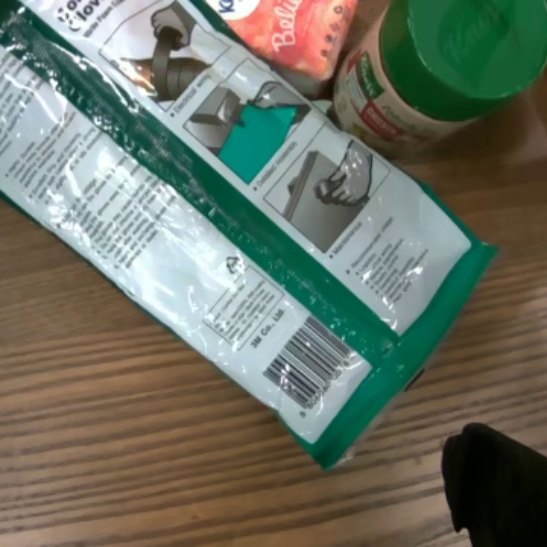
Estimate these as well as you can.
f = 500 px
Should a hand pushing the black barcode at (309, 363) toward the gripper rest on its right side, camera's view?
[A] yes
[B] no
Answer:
A
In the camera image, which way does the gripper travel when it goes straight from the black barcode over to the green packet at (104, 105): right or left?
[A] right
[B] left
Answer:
B
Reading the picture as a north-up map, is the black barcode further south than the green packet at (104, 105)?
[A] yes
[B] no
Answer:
A
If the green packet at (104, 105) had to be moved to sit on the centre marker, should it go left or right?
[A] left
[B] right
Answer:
B
